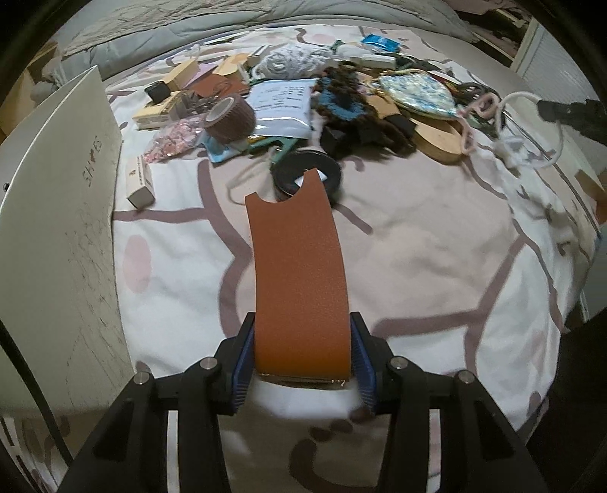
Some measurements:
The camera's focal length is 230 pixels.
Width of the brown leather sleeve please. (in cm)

About 4.1 centimeters.

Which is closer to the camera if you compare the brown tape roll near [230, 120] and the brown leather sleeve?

The brown leather sleeve.

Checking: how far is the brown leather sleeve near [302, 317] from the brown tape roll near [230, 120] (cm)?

About 15.1 centimeters.

